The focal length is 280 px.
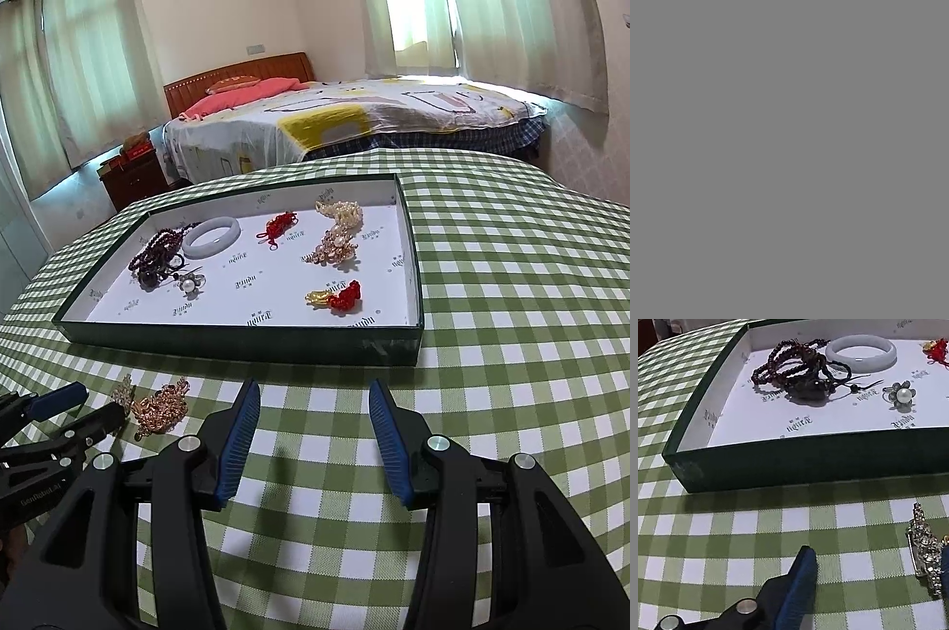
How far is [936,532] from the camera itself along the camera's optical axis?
123 millimetres

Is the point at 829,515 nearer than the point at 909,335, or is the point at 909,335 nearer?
the point at 829,515

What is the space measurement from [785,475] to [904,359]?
0.573 feet

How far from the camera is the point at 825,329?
0.279 metres

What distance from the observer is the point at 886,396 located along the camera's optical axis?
0.662ft

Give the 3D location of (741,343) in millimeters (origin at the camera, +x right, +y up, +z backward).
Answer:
(-63, 136, -273)

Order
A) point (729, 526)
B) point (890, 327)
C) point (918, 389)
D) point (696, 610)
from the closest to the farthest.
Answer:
point (696, 610) < point (729, 526) < point (918, 389) < point (890, 327)

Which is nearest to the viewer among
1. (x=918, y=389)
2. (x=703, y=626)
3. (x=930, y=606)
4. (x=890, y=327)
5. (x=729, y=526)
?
(x=703, y=626)

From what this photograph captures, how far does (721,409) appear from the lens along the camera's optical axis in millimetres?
227

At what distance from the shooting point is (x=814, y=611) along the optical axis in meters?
0.113

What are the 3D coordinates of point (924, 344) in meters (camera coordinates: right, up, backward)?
(0.135, 0.147, -0.259)

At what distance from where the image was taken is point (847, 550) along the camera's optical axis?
12.8 cm

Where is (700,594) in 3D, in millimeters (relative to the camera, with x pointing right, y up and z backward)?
(-51, -59, -129)

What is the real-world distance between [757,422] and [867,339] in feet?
0.505

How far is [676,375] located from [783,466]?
24.5 cm

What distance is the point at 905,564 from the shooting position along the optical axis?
11.7cm

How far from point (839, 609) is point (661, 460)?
0.172 meters

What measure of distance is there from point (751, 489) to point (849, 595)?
0.084m

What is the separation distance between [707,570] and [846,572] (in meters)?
0.073

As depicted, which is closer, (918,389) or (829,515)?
(829,515)

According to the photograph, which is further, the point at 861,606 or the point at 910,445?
the point at 910,445

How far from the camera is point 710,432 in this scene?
0.206m

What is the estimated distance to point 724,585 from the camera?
0.129 m
